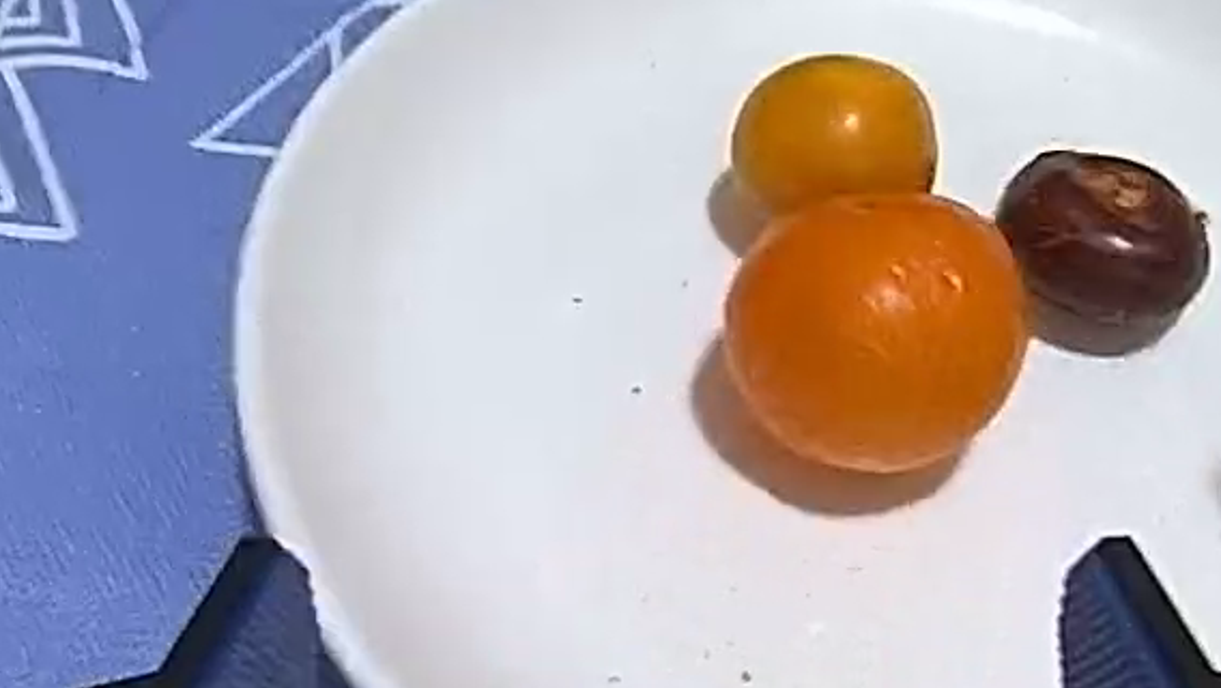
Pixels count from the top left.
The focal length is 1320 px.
To tow the orange at x=875, y=321 further from the centre of the photo, which side of it should the rope be tied to, right or left?
Answer: Right.
If the orange at x=875, y=321 must leave the photo by the nearest side, which way does it travel, right or left?
Answer: Right.
